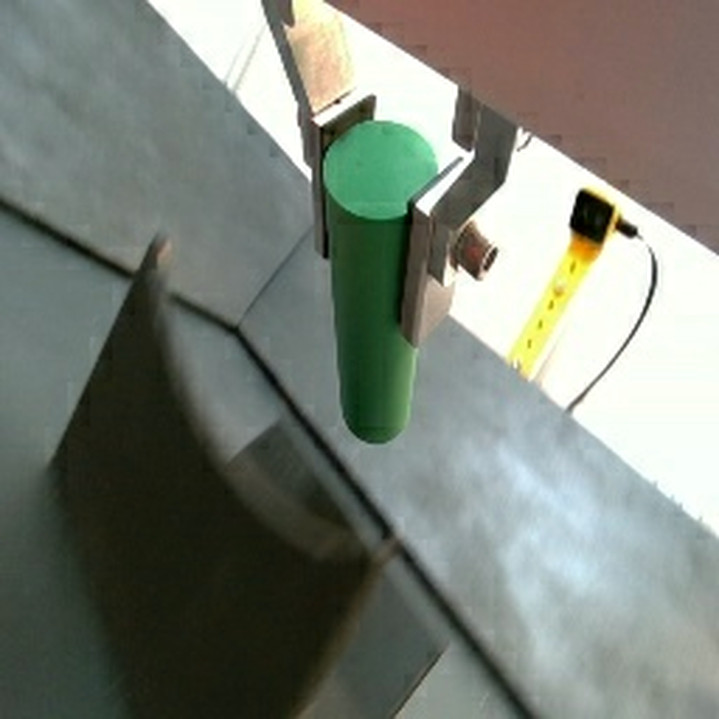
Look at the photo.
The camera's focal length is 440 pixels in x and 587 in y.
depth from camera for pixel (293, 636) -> Roughly 9.5 cm.
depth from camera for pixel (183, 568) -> Roughly 11.6 cm.
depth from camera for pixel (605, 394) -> Roughly 47.9 cm.
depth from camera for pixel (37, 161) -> Roughly 31.2 cm.
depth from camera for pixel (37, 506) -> Roughly 14.4 cm.
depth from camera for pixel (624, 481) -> Roughly 35.8 cm.
